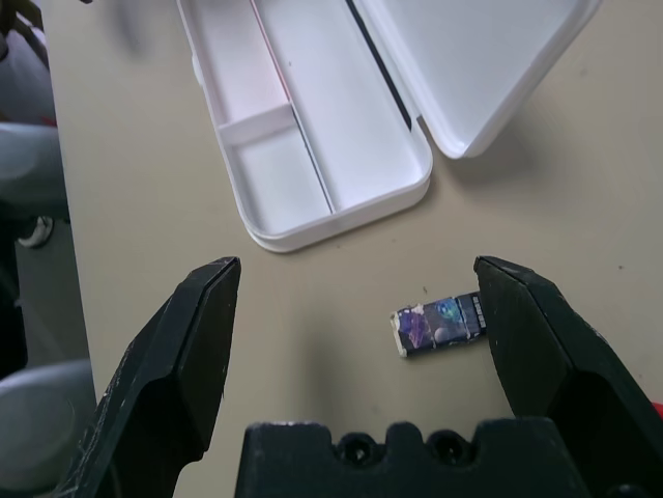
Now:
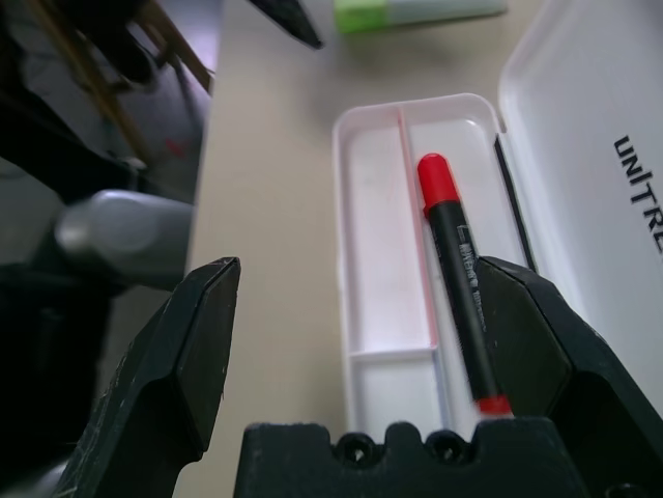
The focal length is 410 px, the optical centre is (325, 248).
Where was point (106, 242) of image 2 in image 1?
out of view
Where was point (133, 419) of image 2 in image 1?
on the gripper
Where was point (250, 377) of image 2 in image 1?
[138, 182]
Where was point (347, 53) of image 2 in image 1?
out of view
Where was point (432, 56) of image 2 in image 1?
out of view
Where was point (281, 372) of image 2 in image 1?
[165, 170]
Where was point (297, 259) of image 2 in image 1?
[159, 80]
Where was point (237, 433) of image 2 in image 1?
[137, 228]
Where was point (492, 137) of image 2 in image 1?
out of view
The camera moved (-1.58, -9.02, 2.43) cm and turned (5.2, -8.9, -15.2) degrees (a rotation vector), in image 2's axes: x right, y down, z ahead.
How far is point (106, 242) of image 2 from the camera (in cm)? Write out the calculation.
Same point in image 1: out of view, so can't triangulate
Estimated depth ≈ 35.8 cm
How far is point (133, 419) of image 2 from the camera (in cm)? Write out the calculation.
Same point in image 1: it moves with the camera, so can't triangulate
Estimated depth ≈ 7.0 cm
